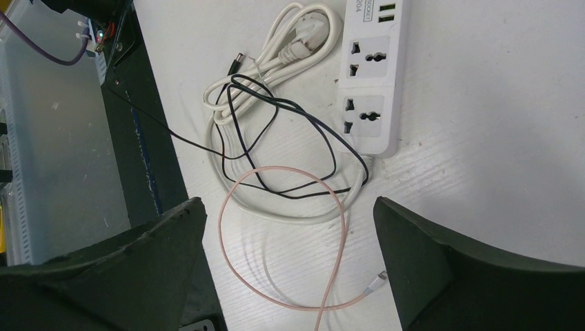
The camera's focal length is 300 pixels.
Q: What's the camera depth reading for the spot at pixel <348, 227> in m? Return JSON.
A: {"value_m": 0.266}
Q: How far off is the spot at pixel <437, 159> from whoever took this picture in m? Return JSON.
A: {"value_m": 0.239}
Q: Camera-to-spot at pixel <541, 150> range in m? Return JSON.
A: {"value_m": 0.204}
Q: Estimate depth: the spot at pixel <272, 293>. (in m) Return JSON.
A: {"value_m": 0.302}
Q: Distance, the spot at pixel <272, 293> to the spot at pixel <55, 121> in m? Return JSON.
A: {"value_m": 0.582}
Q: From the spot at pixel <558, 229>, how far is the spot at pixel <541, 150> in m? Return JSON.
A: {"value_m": 0.054}
